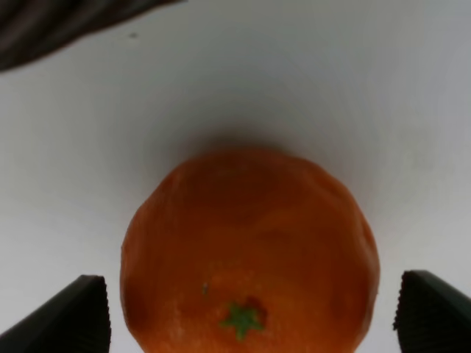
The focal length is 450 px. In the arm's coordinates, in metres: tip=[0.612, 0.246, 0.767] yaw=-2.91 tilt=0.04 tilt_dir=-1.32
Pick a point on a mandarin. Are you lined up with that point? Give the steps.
Mandarin: at (250, 253)
Spot straight below the gripper: (250, 288)
Offset right in the image ≈ 0.000 m
Offset up in the image ≈ 0.018 m
Image right, in the arm's axes = (cos(yaw), sin(yaw)) = (cos(-2.91), sin(-2.91)) = (-0.973, -0.230)
Image up, in the arm's axes = (-sin(yaw), cos(yaw)) = (0.230, -0.973)
Move = offset right × image right + offset up × image up = 0.000 × (-0.973, -0.230) + 0.018 × (0.230, -0.973) = (0.004, -0.018) m
Goal = tip + move = (0.612, 0.246) + (0.004, -0.018) = (0.616, 0.228) m
Distance to move = √(0.004² + (-0.018)²) = 0.018 m
Lined up (within 0.02 m)? 0.018 < 0.02, so yes
